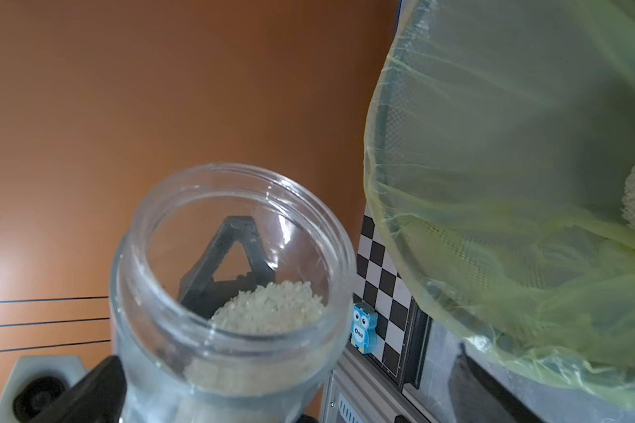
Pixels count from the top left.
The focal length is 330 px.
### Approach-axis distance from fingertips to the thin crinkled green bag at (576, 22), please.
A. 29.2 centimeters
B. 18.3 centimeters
B. 18.3 centimeters

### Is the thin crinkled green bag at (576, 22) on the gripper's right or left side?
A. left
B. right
B. right

